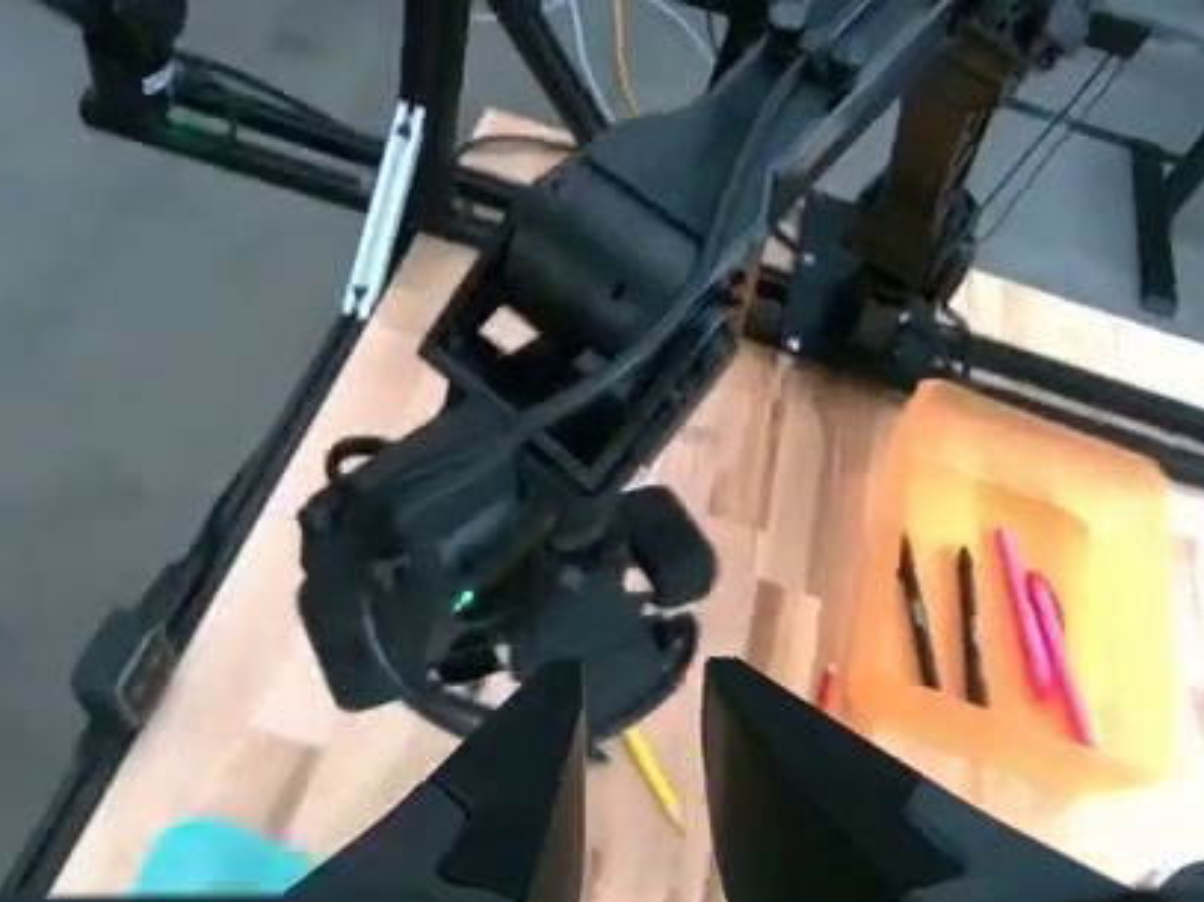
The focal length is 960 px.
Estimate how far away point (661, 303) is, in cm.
29.1
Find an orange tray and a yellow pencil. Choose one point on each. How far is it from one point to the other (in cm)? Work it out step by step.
Orange tray: at (989, 468), depth ≈ 73.8 cm
Yellow pencil: at (652, 767), depth ≈ 55.9 cm
Difference across the image ≈ 33.4 cm
Depth difference = 73.8 - 55.9 = 17.9 cm
Distance = √(difference across the image² + depth difference²) = √(33.4² + 17.9²) = 37.9 cm
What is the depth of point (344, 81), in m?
2.30
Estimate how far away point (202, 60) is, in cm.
79.6
